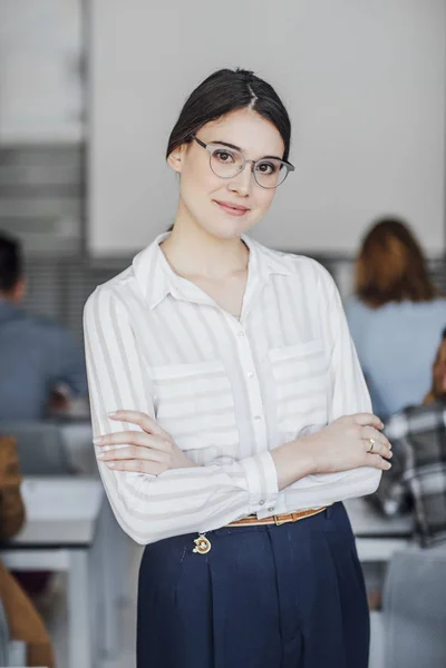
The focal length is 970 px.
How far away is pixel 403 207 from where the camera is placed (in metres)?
4.84

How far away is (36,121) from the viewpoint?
5.43 meters

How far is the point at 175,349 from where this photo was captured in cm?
138

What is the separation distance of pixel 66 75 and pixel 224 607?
4.51m

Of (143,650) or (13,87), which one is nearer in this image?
(143,650)

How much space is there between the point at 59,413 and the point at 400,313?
1.68 m

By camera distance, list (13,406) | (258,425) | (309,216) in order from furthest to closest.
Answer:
1. (309,216)
2. (13,406)
3. (258,425)

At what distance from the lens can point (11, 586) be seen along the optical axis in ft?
7.90

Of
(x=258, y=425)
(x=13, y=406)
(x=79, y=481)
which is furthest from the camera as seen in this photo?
(x=13, y=406)

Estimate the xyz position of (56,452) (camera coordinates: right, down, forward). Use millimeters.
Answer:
(-629, 448, 3656)

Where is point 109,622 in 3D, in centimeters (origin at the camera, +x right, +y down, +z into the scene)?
(-38, 98, 328)

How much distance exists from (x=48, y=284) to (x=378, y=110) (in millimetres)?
2075

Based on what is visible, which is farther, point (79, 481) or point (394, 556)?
point (79, 481)

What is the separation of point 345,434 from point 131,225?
3.83m

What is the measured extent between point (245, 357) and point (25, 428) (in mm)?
2351

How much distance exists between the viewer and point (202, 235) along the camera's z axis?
142cm

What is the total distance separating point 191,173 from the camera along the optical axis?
1.34 metres

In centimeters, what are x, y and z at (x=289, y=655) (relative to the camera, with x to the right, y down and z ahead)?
(10, 46, 139)

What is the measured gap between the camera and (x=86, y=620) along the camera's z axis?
2.79 m

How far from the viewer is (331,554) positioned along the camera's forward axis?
142 centimetres

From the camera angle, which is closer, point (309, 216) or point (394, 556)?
point (394, 556)

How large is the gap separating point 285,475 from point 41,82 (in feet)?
14.8

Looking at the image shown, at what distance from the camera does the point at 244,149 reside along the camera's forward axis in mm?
1304
